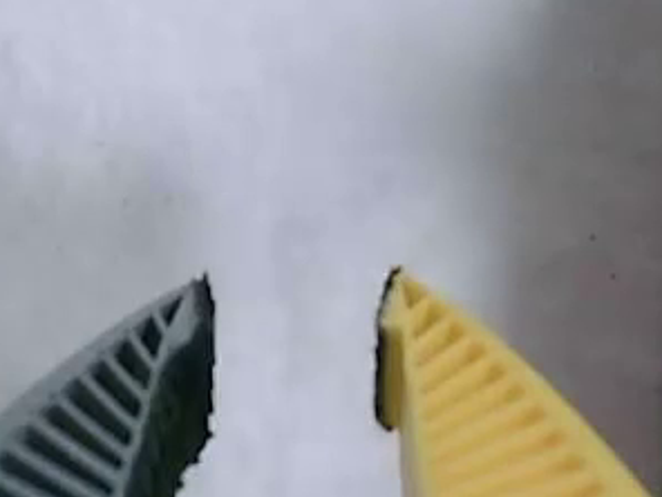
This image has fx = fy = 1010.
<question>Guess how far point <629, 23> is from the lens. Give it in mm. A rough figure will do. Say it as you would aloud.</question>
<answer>One hundred eighty-two millimetres.</answer>
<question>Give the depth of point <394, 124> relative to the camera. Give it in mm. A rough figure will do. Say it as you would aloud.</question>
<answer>One hundred seventy-eight millimetres.</answer>
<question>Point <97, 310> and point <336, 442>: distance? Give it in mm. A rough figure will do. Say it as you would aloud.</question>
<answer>Forty-five millimetres.</answer>
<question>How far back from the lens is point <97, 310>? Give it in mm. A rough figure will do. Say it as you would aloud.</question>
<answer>One hundred seventy millimetres.</answer>
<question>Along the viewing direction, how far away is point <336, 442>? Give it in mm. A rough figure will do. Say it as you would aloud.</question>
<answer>One hundred sixty-nine millimetres.</answer>
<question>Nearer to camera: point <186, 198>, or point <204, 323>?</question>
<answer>Point <204, 323>.</answer>
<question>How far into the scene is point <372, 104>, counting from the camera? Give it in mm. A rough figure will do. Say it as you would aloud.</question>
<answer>One hundred seventy-eight millimetres.</answer>
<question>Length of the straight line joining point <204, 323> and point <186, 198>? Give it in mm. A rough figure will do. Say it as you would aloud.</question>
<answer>Fifty-four millimetres.</answer>
